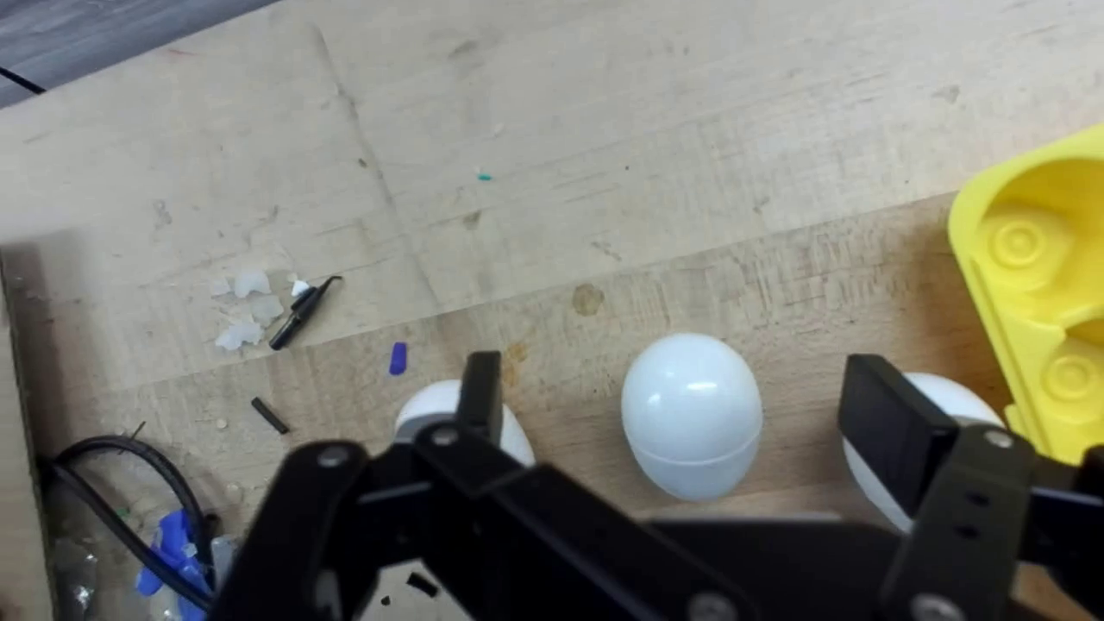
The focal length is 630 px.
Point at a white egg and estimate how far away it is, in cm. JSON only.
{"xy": [692, 416], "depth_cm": 18.5}
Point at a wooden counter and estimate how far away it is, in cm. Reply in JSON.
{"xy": [707, 155], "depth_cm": 22.6}
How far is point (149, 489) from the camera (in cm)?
29.4
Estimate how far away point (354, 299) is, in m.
0.26
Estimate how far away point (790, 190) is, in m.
0.22
